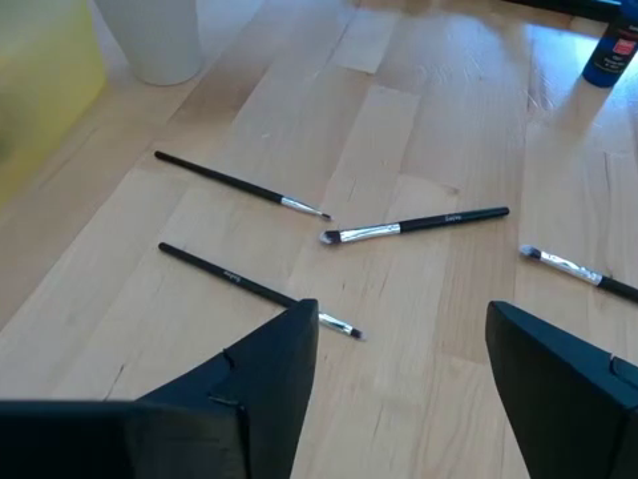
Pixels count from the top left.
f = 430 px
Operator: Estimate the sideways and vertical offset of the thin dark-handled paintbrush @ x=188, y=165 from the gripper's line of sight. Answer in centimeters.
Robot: 13.8 cm left and 0.2 cm up, roughly.
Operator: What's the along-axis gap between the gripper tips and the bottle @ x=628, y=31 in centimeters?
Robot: That'd be 31.4 cm.
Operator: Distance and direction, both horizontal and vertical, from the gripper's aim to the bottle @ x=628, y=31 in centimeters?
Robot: Jog 21.9 cm right and 10.2 cm up.
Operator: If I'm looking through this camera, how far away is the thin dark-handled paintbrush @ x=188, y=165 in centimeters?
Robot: It's roughly 31.3 cm from the lens.
